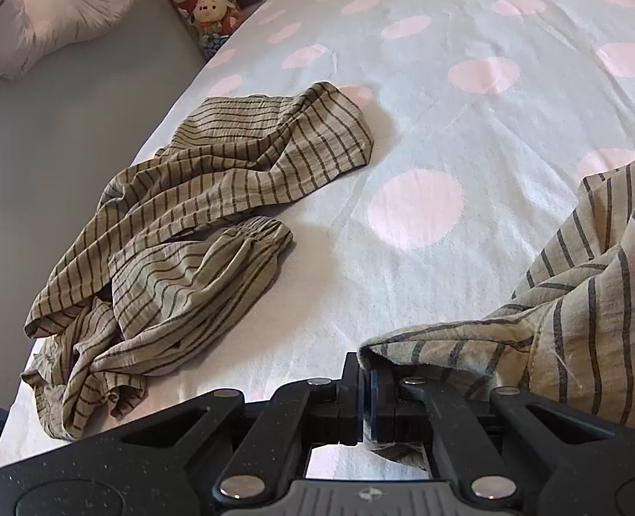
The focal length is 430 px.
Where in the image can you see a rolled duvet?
(34, 4)

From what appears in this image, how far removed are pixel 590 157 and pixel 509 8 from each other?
1.010 feet

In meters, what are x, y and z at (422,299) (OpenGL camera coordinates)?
(0.058, -0.023, -0.231)

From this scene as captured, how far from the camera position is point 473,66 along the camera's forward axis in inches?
14.28

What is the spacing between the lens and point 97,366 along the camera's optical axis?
0.908 ft

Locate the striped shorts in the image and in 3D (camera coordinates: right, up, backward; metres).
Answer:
(183,221), at (-0.107, 0.029, -0.328)

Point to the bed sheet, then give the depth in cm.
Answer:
(481, 21), 42.1 cm

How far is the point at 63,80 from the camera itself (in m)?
1.20

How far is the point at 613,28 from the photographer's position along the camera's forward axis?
1.042ft

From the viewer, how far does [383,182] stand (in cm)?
30.9

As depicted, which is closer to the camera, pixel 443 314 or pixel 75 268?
pixel 443 314

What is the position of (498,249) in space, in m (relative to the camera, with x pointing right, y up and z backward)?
(0.104, 0.005, -0.229)

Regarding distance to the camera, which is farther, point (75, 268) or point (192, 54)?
point (192, 54)

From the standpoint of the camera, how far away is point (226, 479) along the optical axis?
63 mm

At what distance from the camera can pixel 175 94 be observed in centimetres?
175.8

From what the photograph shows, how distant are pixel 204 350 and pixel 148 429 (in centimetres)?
20.7

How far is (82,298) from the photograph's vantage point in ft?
1.06

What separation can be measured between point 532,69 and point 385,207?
0.663ft

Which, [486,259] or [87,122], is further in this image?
[87,122]

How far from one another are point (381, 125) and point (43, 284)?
1.20 metres
